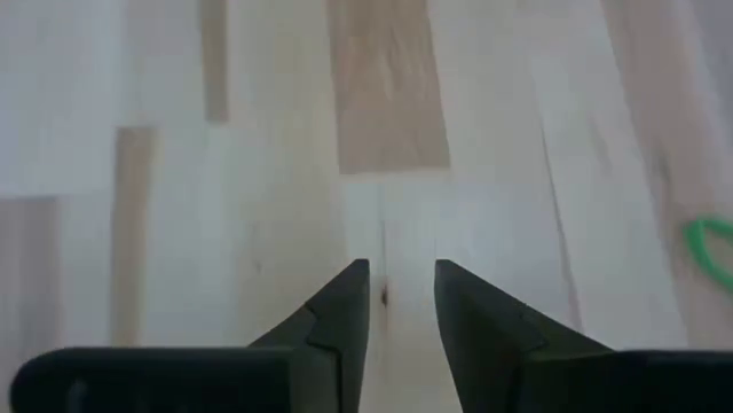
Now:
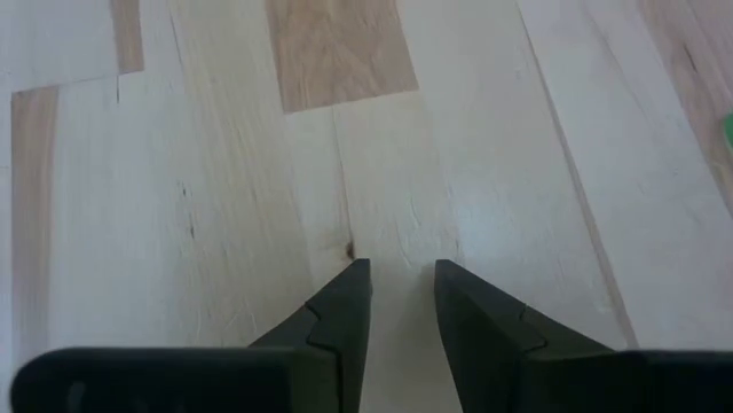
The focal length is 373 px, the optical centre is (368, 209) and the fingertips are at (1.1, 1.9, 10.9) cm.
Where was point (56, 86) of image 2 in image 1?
[155, 127]
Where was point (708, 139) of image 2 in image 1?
[671, 238]
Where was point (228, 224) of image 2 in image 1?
[290, 266]
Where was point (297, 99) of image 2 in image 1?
[352, 163]
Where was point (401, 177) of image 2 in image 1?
[429, 238]
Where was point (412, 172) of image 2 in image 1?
[438, 236]
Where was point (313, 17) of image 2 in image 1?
[372, 95]
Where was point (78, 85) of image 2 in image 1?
[172, 128]
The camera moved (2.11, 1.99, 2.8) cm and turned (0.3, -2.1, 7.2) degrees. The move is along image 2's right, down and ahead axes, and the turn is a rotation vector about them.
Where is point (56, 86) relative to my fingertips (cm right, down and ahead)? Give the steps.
In image 1: (155, 127)
Lens distortion: small
Corrected for the turn = (155, 127) rotated by (-0.3, 2.1, -7.2) degrees = (165, 157)
Parallax in x = 165 - 56 = 109 px
Pixels from centre = 165 - 368 = -203 px
Depth = (focal length · move right - pixels from centre · move ahead) / parallax = (373 · 2.11 - (-203) · 2.8) / 109 = (787.03 - (-568.4)) / 109 = 1355.43 / 109 = 12.4 cm
Right of the camera ≈ -10.5 cm
Down from the camera ≈ -4.2 cm
From the fingertips = (right, down, depth) - fingertips = (-10.5, -4.2, 12.4) - (1.1, 1.9, 10.9) = (-11.6, -6.1, 1.5) cm
Would the fingertips close on that exact spot? no
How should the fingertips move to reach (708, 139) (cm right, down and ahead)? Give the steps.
In image 1: (671, 238)
Lens distortion: small
Corrected for the turn = (671, 238) rotated by (-0.3, 2.1, -7.2) degrees = (696, 201)
Parallax in y = 201 - 139 = 62 px
Pixels from centre = 201 - 209 = -8 px
Depth = (focal length · move down - pixels from centre · move ahead) / parallax = (373 · 1.99 - (-8) · 2.8) / 62 = (742.27 - (-22.4)) / 62 = 764.67 / 62 = 12.3 cm
Right of the camera ≈ 11.4 cm
Down from the camera ≈ -2.3 cm
From the fingertips = (right, down, depth) - fingertips = (11.4, -2.3, 12.3) - (1.1, 1.9, 10.9) = (10.3, -4.2, 1.4) cm
Would the fingertips close on that exact spot? no
